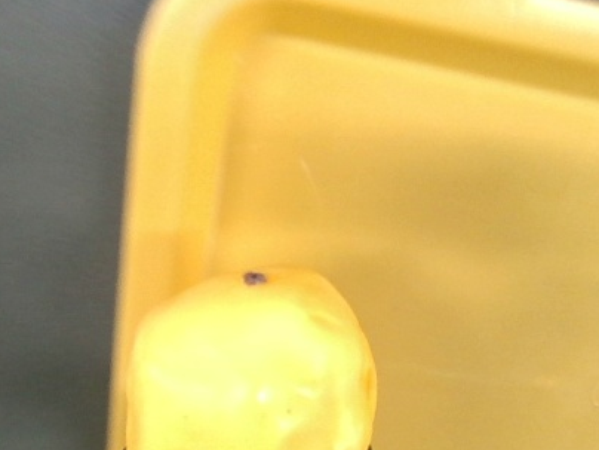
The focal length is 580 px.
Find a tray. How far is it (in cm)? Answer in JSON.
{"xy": [519, 244], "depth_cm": 20.1}
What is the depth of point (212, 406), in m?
0.114
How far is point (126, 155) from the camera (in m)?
0.187
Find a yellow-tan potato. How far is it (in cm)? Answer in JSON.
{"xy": [251, 431], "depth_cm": 11.5}
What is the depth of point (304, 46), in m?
0.173
